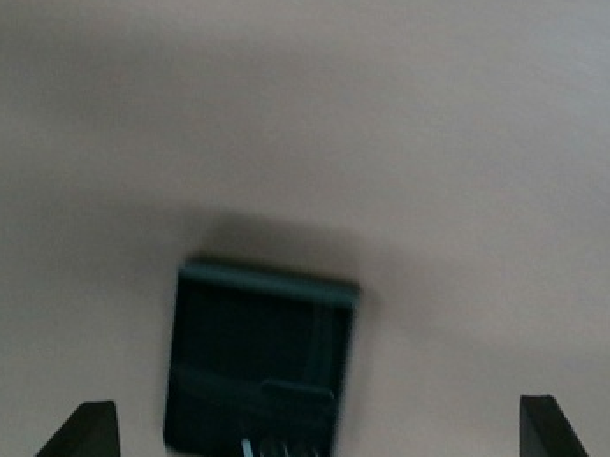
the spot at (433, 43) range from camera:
25 centimeters
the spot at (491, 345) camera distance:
27 centimeters
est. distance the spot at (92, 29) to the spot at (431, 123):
14 centimeters
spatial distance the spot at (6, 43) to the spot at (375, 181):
16 centimeters
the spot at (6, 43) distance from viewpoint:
28 centimeters
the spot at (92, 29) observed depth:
27 centimeters
